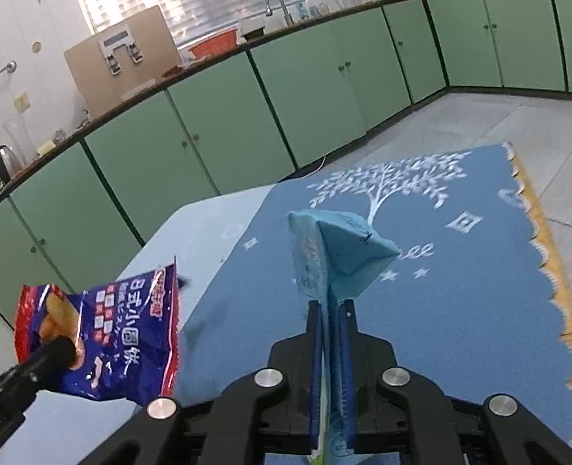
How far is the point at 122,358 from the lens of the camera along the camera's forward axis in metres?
0.173

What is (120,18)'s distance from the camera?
1.607 meters

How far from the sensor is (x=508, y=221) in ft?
0.843

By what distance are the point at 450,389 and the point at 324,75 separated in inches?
71.50

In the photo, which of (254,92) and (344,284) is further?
(254,92)

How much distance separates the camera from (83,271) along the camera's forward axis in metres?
1.448

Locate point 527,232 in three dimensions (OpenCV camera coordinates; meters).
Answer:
(0.203, 0.001, 0.242)

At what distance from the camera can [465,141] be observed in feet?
4.934

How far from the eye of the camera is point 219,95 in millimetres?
1522

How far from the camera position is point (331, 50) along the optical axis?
1692mm

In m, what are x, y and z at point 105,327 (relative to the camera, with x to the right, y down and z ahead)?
(-0.113, 0.058, 0.187)

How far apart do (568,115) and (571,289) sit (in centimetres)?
125.3

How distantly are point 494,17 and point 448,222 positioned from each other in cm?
208.6

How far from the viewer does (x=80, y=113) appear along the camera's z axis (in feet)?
5.492

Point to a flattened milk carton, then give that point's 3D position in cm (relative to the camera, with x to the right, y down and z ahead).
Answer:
(329, 265), at (1.6, 1.2, 12.6)

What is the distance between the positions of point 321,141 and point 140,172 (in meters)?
0.959

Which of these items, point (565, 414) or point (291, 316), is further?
point (291, 316)

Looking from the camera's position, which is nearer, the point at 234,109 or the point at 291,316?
the point at 291,316
